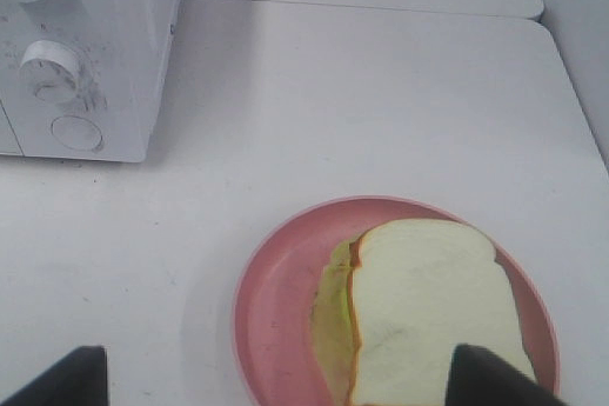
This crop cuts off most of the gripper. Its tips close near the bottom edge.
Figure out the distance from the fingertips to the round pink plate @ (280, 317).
Approximately 29 centimetres.
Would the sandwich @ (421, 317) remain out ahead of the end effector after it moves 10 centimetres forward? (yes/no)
Yes.
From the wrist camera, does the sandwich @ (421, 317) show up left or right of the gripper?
Right.
